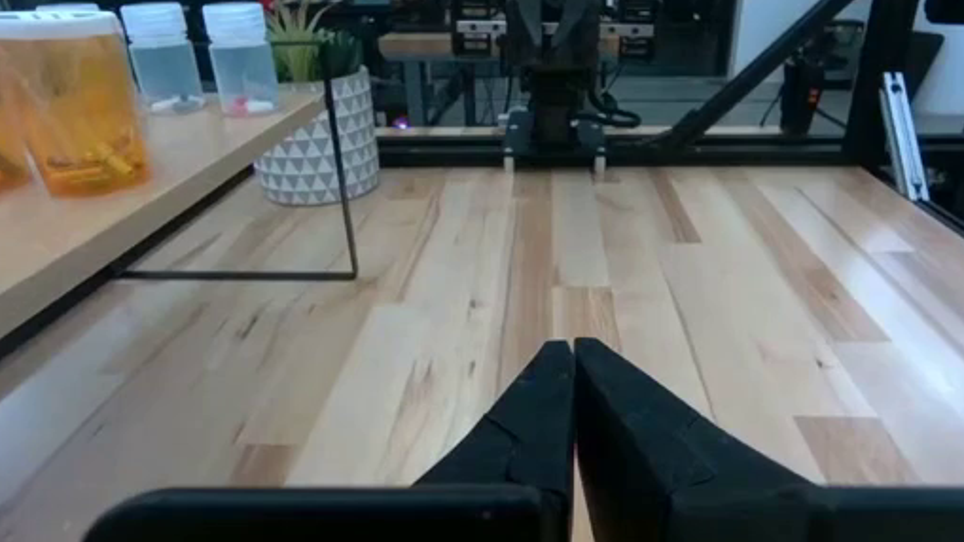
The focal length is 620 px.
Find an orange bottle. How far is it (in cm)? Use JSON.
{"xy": [53, 52], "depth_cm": 21.8}
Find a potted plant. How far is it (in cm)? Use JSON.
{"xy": [298, 169], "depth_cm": 62.0}
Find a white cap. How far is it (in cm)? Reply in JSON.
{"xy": [233, 19], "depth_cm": 35.0}
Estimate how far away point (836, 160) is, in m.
0.728
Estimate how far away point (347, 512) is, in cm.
3.5
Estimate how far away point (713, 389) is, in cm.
35.8
